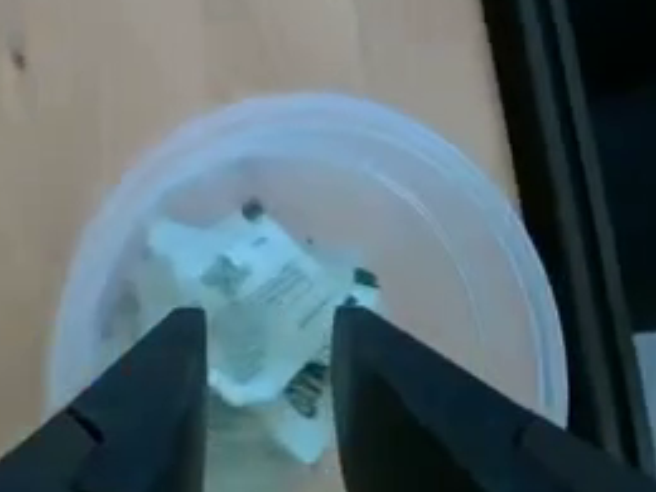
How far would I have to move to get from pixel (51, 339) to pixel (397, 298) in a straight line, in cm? 9.4 cm
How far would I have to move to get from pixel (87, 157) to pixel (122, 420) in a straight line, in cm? 13.2 cm
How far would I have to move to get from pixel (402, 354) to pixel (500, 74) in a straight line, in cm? 19.1 cm
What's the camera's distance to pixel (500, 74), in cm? 26.6 cm
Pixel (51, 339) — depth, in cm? 18.1 cm
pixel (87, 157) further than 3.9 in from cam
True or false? true
